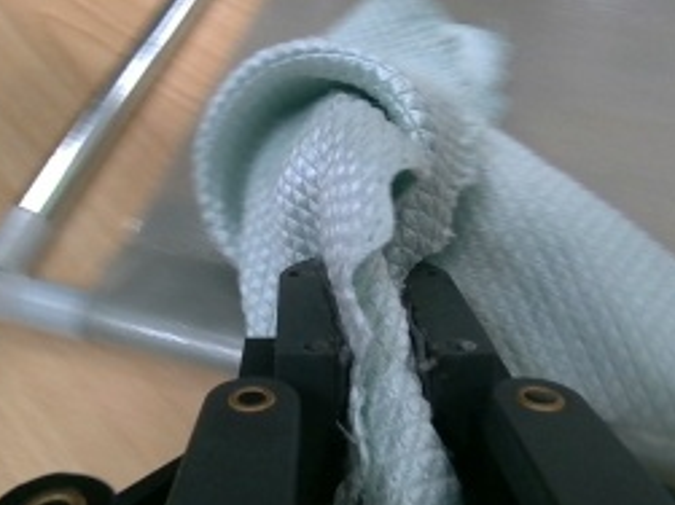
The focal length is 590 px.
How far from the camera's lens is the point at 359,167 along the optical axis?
91 millimetres

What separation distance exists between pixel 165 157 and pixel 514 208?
103mm

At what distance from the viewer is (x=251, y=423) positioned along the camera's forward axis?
0.065 meters

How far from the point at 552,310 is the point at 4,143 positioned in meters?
0.157

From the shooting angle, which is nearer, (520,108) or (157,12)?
(520,108)

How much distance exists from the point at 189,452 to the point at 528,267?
62 millimetres

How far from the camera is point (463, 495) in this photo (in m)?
0.076

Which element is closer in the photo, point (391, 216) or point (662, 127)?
point (391, 216)

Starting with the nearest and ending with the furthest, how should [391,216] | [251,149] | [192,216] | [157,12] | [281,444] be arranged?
[281,444]
[391,216]
[251,149]
[192,216]
[157,12]

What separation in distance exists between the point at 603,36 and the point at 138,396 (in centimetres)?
17.0

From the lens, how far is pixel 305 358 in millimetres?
75

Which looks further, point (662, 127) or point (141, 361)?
point (662, 127)

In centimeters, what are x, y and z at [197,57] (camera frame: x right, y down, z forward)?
(-4.5, -6.2, 18.8)

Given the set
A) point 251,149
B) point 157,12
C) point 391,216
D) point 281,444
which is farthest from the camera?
point 157,12

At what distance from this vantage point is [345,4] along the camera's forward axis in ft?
0.660

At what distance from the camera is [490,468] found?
69 mm

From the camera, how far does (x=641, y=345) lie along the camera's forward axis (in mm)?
90

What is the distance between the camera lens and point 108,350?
128mm

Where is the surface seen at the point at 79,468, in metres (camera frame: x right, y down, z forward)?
(-0.052, 0.044, 0.113)

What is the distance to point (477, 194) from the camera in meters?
0.100

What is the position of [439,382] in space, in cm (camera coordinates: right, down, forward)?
(1.3, 1.7, 7.6)

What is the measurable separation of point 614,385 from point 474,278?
1.06 inches

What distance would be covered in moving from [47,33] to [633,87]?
18.8 centimetres
